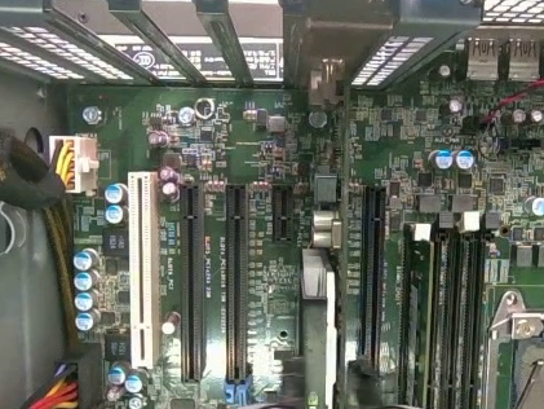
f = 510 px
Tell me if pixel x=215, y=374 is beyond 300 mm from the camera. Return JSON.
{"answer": false}
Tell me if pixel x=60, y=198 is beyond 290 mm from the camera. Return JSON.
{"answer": false}
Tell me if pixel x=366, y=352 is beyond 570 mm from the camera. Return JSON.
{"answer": false}
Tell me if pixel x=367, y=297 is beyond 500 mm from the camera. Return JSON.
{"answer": false}
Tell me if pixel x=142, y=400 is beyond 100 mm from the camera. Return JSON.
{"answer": true}
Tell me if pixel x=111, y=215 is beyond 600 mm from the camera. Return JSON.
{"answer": false}
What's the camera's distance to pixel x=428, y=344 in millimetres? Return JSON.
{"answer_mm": 233}
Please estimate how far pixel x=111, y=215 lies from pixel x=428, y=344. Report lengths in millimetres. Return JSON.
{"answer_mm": 156}
